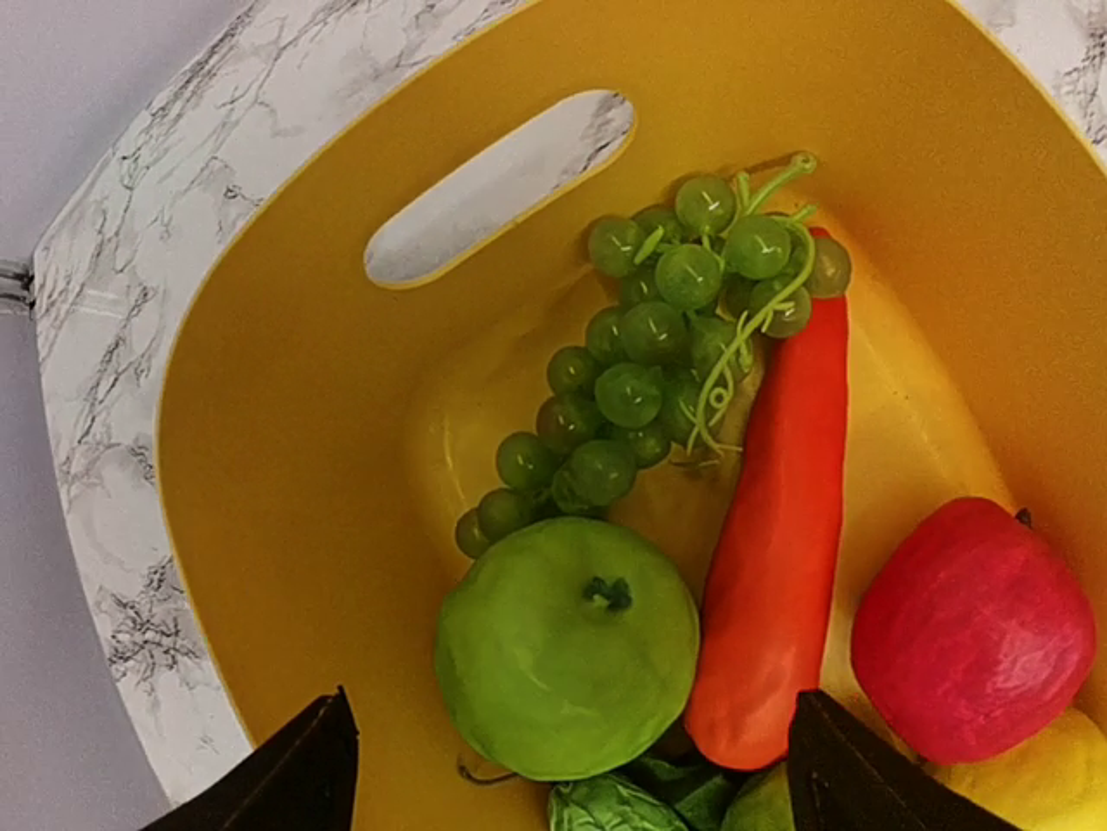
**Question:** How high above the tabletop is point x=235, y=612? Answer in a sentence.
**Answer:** It's 109 millimeters up.

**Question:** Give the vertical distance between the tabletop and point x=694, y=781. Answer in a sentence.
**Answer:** It's 31 millimeters up.

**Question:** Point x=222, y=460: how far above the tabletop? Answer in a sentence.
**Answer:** Its height is 102 millimeters.

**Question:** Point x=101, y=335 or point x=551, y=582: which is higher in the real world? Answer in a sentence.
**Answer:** It's point x=551, y=582.

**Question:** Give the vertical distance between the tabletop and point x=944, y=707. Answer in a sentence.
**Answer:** It's 67 millimeters up.

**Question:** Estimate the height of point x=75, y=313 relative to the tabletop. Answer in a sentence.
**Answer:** It's 0 millimeters up.

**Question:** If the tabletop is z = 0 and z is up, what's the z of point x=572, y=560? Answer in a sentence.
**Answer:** It's 63 millimeters up.

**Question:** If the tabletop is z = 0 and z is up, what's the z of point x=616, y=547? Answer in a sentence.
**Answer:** It's 54 millimeters up.

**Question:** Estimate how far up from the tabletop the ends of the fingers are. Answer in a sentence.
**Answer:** The drop is 115 millimeters.

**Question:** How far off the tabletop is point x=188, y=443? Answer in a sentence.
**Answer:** Its height is 112 millimeters.

